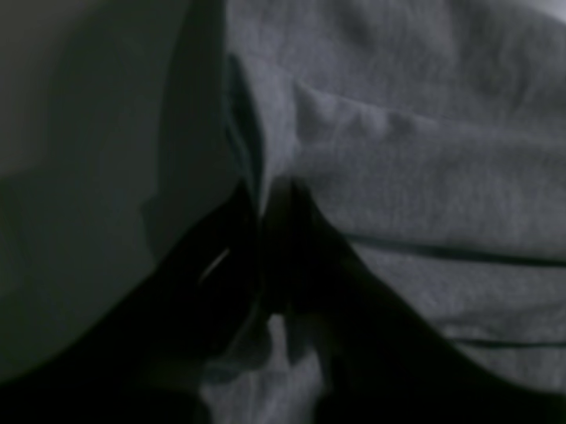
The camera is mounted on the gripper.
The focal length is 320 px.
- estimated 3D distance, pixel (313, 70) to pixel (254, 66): 0.026 meters
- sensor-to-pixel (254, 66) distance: 0.120 meters
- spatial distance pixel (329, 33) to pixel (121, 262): 0.121 meters
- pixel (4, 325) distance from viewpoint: 0.106 meters
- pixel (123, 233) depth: 0.115 meters
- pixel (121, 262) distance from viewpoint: 0.114 meters
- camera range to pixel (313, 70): 0.131 meters
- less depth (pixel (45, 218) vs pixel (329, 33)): pixel (45, 218)
